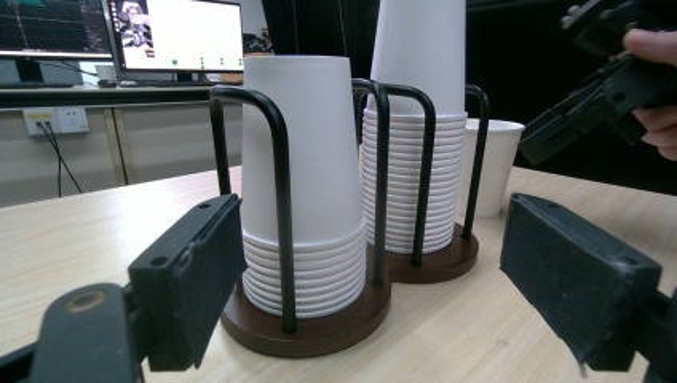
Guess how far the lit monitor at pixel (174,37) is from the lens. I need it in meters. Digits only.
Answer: 1.734
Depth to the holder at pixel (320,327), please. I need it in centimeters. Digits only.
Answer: 17.9
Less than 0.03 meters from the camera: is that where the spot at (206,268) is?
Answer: no
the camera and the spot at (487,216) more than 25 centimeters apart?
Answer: yes
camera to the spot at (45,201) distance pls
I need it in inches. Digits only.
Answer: 15.1
